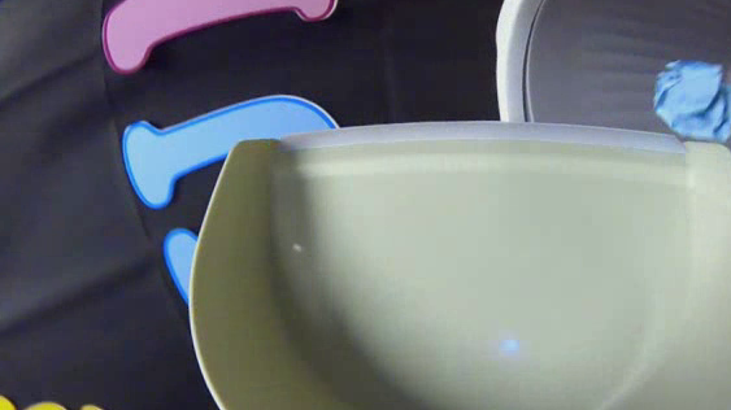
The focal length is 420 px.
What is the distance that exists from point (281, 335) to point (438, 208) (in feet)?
0.28

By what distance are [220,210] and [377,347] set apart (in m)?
0.09

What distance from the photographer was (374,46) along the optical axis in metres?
0.44

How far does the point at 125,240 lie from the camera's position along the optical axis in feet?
1.46

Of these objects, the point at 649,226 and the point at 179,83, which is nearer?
the point at 649,226

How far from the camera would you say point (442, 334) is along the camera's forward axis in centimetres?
14.9

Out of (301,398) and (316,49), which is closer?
(301,398)

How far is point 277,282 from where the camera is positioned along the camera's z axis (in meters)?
0.17

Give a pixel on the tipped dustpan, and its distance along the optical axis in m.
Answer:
[478, 296], 0.148 m

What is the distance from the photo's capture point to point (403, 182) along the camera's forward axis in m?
0.16

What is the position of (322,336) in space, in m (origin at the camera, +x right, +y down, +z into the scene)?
(-0.019, 0.059, 0.161)

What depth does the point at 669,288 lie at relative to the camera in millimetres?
125

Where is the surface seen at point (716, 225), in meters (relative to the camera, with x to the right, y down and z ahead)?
(0.129, -0.001, 0.117)

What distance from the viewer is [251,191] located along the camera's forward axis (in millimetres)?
175

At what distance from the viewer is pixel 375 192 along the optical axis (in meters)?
0.17

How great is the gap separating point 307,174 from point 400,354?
9.3 cm

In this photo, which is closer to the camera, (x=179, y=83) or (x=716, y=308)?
(x=716, y=308)

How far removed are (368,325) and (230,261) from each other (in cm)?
6.2
